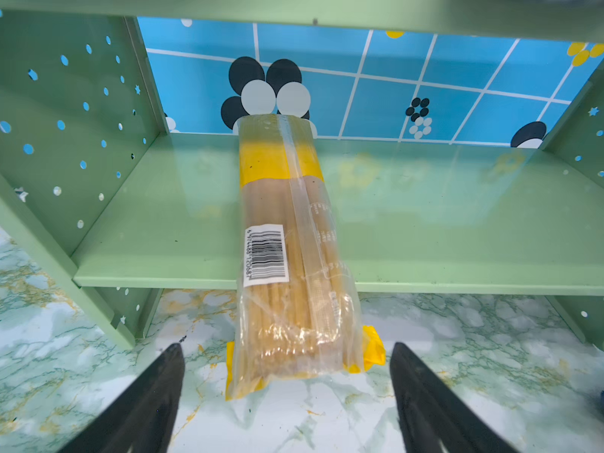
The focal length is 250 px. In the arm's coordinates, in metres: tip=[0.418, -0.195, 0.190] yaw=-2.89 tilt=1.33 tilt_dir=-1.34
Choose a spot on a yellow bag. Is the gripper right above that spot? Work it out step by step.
Yellow bag: pixel (284, 251)
Going straight down, the gripper lands at: (280, 384)
Error right in the image ≈ 0.002 m
Error up in the image ≈ 0.059 m
Image right, in the arm's axes = (cos(yaw), sin(yaw)) = (cos(-2.89), sin(-2.89)) = (-0.969, -0.249)
Image up, in the arm's axes = (-sin(yaw), cos(yaw)) = (0.249, -0.969)
Move = error right × image right + error up × image up = 0.002 × (-0.969, -0.249) + 0.059 × (0.249, -0.969) = (0.013, -0.058) m
Goal = tip + move = (0.418, -0.195) + (0.013, -0.058) = (0.431, -0.253) m
Length of the move = √(0.013² + (-0.058)²) = 0.059 m
Lined up (within 0.02 m)? 0.059 ≥ 0.02, so no
